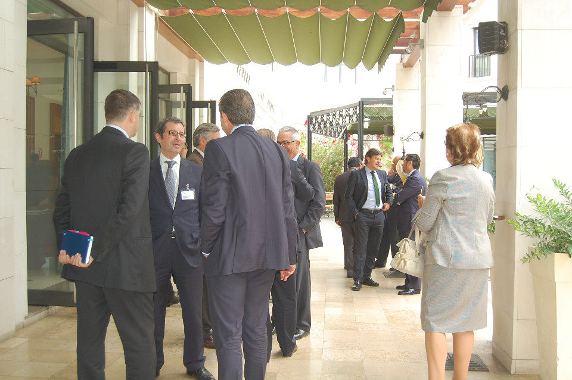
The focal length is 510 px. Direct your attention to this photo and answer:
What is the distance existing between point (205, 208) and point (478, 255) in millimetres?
1602

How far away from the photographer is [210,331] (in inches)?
171

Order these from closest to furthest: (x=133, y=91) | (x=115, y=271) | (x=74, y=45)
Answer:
1. (x=115, y=271)
2. (x=74, y=45)
3. (x=133, y=91)

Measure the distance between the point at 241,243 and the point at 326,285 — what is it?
455 centimetres

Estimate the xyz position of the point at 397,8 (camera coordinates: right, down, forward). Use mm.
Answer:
(1223, -2003, 5602)

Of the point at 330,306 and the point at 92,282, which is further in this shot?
the point at 330,306

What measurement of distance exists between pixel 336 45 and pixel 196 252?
487cm

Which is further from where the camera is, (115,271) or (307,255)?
(307,255)

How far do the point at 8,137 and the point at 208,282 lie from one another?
9.25 ft

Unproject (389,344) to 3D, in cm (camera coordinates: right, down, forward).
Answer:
(89, 133, 438)

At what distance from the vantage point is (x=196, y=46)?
7.52 metres

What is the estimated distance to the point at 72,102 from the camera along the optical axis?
17.1ft

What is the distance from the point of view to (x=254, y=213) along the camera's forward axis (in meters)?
2.68

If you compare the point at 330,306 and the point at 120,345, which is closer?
the point at 120,345

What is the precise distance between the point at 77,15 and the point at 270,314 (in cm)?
444

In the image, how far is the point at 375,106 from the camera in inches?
664

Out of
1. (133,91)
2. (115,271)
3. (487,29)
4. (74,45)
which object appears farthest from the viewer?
(133,91)

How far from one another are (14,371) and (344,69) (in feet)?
96.1

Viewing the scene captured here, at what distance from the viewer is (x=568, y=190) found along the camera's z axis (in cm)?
343

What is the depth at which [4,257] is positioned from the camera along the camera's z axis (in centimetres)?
446

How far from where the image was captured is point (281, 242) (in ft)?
9.07

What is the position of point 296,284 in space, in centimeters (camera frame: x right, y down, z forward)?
(9, 78, 418)

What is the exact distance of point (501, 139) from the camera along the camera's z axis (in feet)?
13.1
